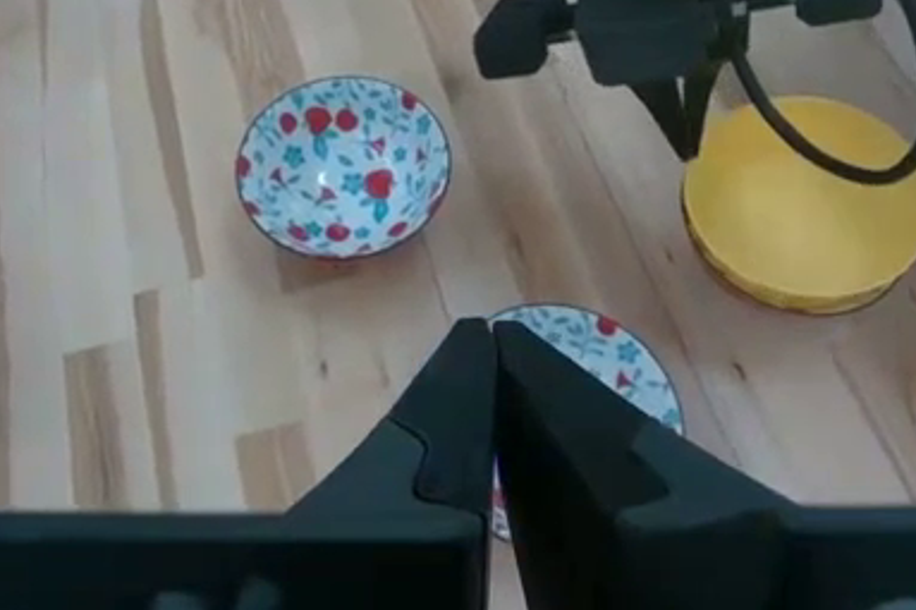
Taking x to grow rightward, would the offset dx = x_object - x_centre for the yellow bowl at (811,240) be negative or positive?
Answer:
positive
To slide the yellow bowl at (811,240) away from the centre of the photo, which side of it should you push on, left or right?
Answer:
left
